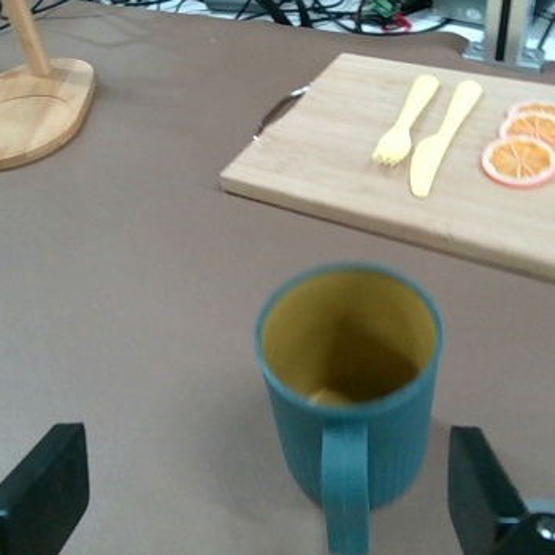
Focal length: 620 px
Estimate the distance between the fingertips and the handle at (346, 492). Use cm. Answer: 8.4 cm
